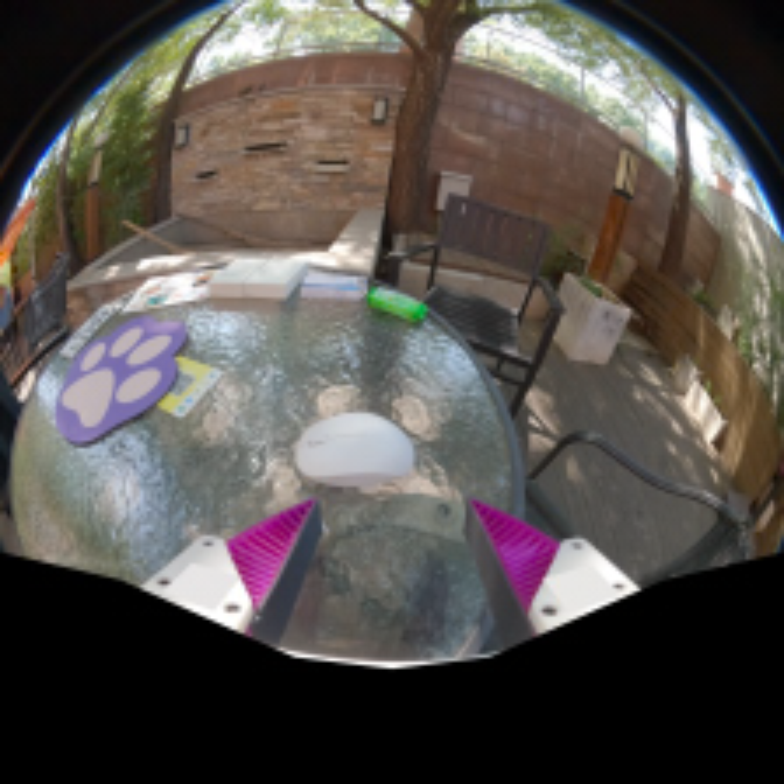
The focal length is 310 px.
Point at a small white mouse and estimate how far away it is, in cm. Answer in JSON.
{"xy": [344, 449], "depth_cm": 23.6}
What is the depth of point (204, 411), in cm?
27.2
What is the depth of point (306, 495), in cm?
22.9
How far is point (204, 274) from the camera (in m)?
0.51
